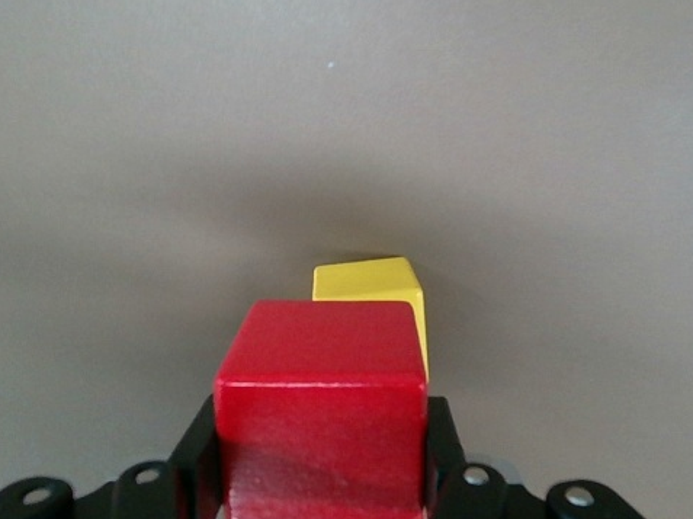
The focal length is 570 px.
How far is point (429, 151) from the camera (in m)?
0.289
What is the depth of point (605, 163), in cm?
29.7
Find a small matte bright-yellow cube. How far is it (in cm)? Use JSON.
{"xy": [368, 279], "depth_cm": 27.2}
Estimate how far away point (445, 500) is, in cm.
10.7
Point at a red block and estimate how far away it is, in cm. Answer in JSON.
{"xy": [320, 381], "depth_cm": 13.3}
